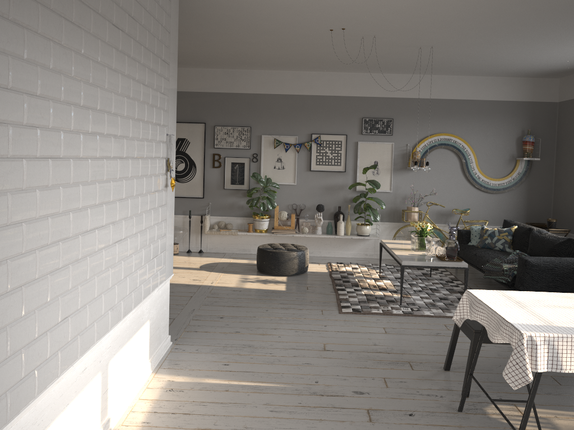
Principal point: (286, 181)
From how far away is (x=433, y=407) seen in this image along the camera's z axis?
3.21 meters

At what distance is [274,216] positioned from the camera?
8.13 meters

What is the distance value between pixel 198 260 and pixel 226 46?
3.19 m

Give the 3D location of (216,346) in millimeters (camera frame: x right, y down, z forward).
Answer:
(-590, 1380, 4126)

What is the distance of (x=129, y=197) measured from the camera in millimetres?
3016

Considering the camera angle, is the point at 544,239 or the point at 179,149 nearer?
the point at 544,239

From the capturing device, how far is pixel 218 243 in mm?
8170

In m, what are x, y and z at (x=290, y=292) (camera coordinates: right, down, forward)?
(0.04, 1.32, 5.87)

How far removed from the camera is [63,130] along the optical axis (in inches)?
84.7

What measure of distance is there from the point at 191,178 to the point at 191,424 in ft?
18.0

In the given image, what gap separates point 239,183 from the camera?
8.10 m

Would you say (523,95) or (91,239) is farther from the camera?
(523,95)

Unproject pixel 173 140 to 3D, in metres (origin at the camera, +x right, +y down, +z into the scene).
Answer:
(-0.91, -0.33, 3.99)

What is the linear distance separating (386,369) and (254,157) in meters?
4.84

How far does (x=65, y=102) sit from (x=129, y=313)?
1.48m

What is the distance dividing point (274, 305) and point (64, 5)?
12.8ft

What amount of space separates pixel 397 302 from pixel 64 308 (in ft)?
13.3

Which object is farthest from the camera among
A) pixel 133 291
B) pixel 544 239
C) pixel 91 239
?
pixel 544 239

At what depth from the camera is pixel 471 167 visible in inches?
314

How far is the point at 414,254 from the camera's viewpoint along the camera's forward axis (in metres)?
5.81

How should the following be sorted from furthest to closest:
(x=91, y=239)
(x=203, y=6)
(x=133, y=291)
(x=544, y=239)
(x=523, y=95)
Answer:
(x=523, y=95) > (x=544, y=239) > (x=203, y=6) > (x=133, y=291) > (x=91, y=239)

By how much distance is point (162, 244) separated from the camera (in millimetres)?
3753

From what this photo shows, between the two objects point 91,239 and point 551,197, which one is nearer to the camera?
point 91,239
